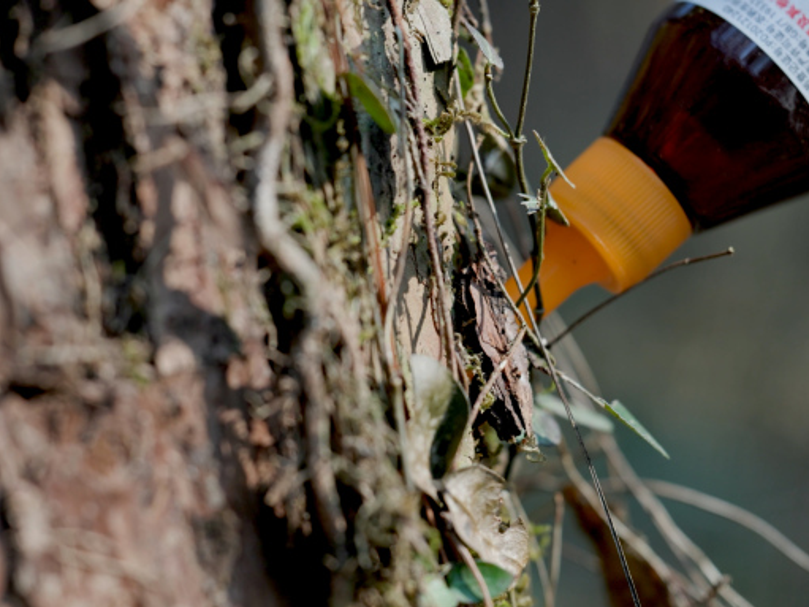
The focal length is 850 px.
The real-world length of the yellow bottle cap @ <607, 225> comes to approximately 4.5 cm.
The distance from the camera to the yellow bottle cap @ <607, 225> is 19.9 cm.
In reality, the yellow bottle cap @ <607, 225> is 3.1 cm wide.
